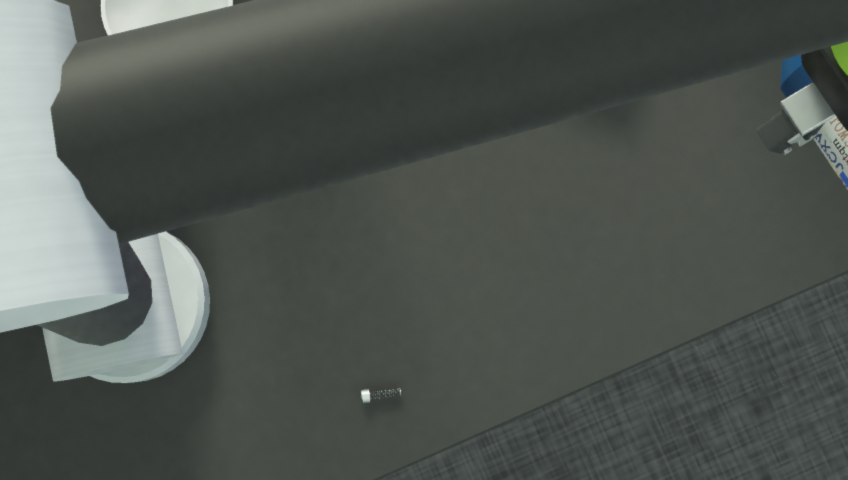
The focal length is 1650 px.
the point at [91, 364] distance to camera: 104.4 centimetres
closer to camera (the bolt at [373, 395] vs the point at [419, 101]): The point at [419, 101]
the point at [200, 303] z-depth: 115.1 centimetres
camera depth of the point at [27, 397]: 118.1 centimetres
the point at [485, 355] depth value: 117.9 centimetres
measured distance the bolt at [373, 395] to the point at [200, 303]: 13.9 centimetres
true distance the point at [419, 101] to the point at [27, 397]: 72.3 centimetres
